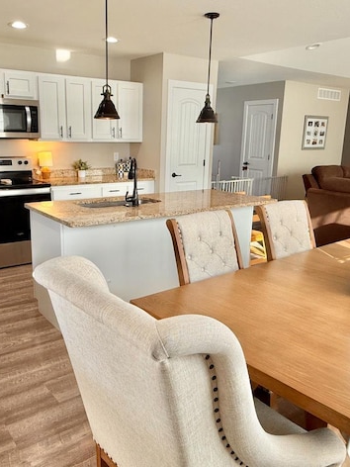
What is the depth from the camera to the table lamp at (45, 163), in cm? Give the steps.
Edge pixels: (44, 151), (46, 179)
Actual size parallel to the image plane ~ 35.2 cm
Size in pixels = sqrt((46 - 44)**2 + (179 - 151)**2) = 28 px
Focal length ~ 410 px
Distance = focal length * actual size / size in pixels = 410 * 35.2 / 28 = 515.4 cm
